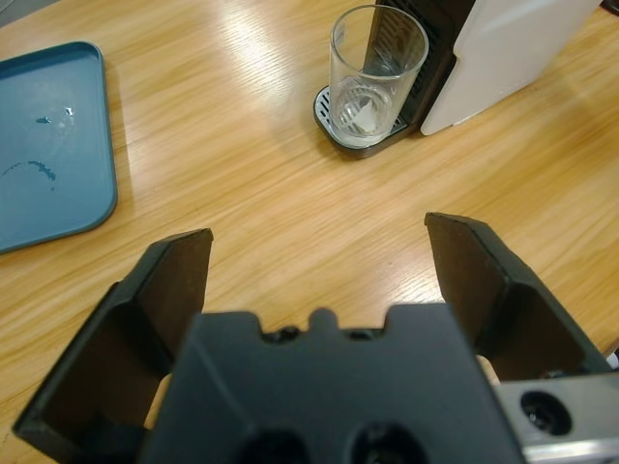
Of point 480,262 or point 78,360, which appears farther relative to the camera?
point 480,262

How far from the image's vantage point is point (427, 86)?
24.5 cm

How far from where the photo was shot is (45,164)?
286 millimetres

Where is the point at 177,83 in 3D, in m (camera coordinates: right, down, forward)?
(-0.157, -0.189, 0.324)

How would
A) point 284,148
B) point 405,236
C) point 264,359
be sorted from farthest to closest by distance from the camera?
point 284,148, point 405,236, point 264,359

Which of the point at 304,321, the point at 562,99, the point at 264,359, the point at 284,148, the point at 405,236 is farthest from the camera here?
the point at 562,99

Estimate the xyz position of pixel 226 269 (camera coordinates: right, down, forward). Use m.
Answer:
(-0.084, 0.017, 0.270)

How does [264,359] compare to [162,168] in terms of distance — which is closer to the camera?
[264,359]

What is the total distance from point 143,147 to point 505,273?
1.119 ft

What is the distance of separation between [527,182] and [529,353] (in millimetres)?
308

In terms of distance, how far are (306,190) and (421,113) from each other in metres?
0.134

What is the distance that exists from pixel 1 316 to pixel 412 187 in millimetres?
407

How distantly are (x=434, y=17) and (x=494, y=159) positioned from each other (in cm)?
17.0

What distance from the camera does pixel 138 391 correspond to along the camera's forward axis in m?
0.079

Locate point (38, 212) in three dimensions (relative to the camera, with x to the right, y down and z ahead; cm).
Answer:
(-26.9, -3.7, 27.3)

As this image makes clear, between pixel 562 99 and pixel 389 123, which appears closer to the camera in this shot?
pixel 389 123

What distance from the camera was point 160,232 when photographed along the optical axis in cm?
27.6

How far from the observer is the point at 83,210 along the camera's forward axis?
0.903 ft

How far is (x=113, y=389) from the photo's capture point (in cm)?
7.0

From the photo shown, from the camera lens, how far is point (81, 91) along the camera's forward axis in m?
0.311

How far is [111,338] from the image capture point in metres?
0.071

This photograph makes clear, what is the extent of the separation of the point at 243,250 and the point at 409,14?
0.765ft

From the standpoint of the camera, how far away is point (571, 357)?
6.1cm
